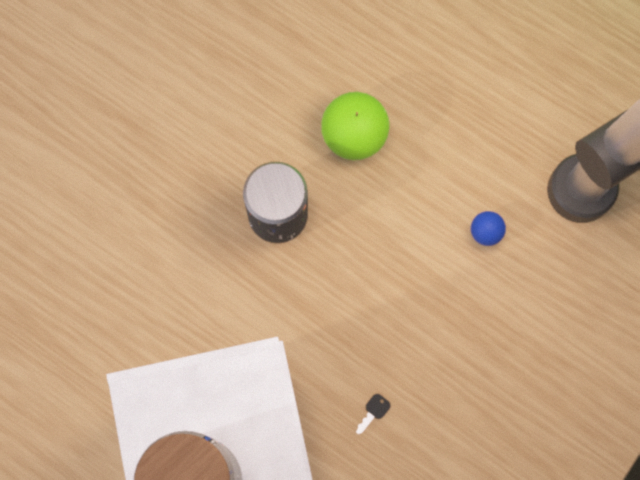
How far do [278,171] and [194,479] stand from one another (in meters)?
0.466

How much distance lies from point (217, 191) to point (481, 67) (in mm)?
371

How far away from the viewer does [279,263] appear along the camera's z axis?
4.428ft

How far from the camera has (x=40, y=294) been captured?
133.9 cm

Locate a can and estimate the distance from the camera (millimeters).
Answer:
(276, 201), 1253 millimeters

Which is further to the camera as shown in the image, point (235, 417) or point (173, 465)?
point (235, 417)

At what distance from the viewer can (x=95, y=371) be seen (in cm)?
131.9

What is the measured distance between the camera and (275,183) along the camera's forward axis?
4.126ft

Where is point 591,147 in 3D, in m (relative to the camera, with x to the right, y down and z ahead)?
(0.288, -0.098, 1.173)

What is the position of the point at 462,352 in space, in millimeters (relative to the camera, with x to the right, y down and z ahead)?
(171, 135, 1328)

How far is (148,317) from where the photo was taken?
1.334 meters

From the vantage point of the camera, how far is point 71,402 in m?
1.311

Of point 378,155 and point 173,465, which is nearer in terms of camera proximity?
point 173,465

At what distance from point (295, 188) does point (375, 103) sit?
157 mm

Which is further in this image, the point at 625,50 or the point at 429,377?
the point at 625,50

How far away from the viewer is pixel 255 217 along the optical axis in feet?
4.111

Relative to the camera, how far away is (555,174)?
134.3 cm

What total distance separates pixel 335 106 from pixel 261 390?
16.74 inches
